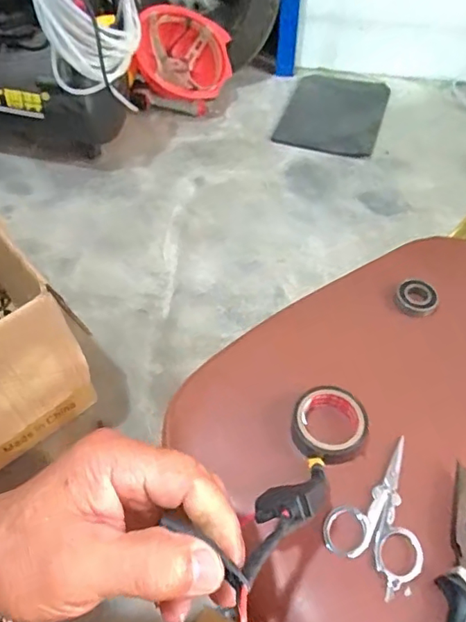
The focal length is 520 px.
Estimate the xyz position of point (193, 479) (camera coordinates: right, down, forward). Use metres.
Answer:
(-0.017, 0.074, 0.225)

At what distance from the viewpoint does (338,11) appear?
4.473 feet

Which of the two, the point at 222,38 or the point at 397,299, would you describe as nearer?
the point at 397,299

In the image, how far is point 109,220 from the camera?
1095mm

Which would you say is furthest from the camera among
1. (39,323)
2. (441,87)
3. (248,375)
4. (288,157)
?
(441,87)

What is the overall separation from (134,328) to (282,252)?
349mm

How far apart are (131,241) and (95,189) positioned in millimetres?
209

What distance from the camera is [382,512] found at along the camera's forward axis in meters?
0.319

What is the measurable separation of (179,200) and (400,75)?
29.57 inches

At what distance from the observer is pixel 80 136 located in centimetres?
118.6

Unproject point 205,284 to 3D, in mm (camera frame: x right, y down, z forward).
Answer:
(-55, -53, 1045)

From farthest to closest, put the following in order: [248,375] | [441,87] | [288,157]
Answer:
[441,87], [288,157], [248,375]

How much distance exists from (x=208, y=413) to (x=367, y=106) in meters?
1.157

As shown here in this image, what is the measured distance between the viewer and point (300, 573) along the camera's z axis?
0.993 feet

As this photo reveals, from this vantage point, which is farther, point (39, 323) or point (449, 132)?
point (449, 132)

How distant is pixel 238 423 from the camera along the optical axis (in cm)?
37.6

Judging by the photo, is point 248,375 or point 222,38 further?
point 222,38

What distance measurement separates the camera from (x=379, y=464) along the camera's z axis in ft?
1.123

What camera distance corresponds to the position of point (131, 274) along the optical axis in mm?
1016

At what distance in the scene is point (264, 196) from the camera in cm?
116.3

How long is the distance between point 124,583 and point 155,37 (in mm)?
1277

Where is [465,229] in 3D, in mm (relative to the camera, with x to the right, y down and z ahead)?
(246, -86, 551)

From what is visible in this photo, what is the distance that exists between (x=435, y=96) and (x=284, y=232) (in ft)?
2.145
